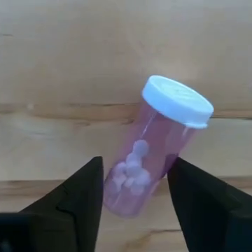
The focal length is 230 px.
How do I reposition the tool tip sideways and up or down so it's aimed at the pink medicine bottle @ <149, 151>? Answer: right 4 mm, up 12 mm
